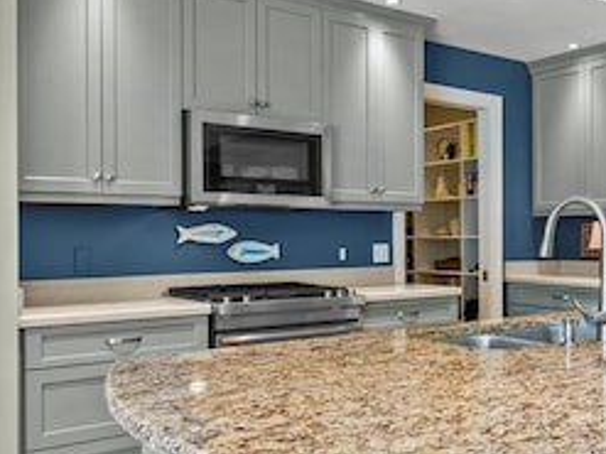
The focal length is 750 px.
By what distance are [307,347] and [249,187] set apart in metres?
1.93

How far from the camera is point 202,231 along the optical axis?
3928 mm

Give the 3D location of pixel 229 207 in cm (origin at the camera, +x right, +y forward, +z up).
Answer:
(-36, 398, 10)

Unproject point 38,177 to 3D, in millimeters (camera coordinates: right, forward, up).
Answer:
(-1053, 3236, 198)

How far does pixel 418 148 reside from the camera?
4.34 meters

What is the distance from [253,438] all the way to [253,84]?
2949 mm

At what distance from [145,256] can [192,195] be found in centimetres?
45

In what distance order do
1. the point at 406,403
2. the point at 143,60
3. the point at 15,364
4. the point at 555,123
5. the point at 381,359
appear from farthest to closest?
1. the point at 555,123
2. the point at 143,60
3. the point at 15,364
4. the point at 381,359
5. the point at 406,403

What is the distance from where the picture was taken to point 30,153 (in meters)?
3.22

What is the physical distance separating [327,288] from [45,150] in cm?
143

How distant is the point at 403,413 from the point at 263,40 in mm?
2951

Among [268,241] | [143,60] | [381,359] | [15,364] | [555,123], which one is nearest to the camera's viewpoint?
[381,359]

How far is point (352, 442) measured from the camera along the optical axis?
0.95 meters

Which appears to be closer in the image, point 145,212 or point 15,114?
point 15,114

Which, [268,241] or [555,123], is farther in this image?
[555,123]

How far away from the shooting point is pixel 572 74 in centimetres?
488

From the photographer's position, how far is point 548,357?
1.63 m

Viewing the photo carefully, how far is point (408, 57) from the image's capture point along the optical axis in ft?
14.1

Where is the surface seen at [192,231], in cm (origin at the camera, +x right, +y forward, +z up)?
(-53, 391, -3)

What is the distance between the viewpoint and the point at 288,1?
385 cm

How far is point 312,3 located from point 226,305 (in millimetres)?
1666

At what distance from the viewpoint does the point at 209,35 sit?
3642 mm

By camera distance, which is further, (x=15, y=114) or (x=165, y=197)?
(x=165, y=197)
